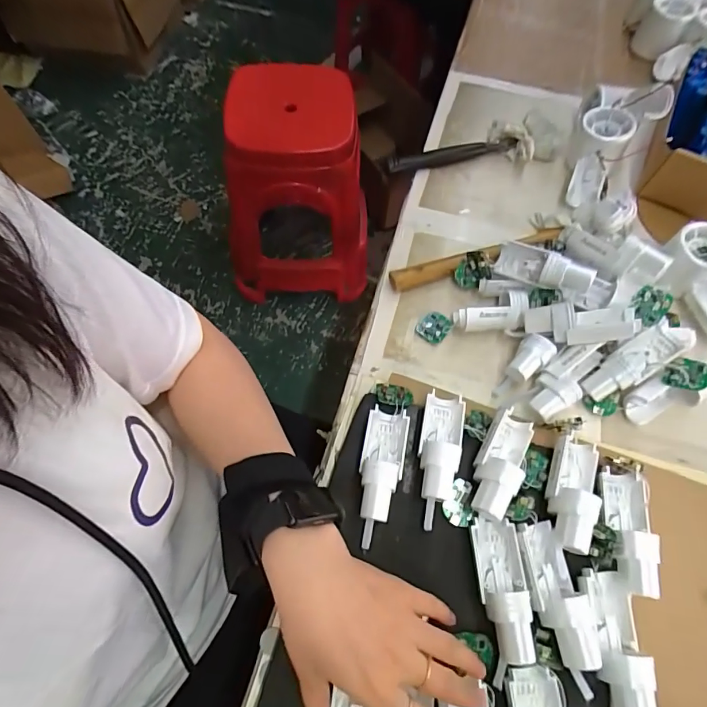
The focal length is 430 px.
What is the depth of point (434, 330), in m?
0.436
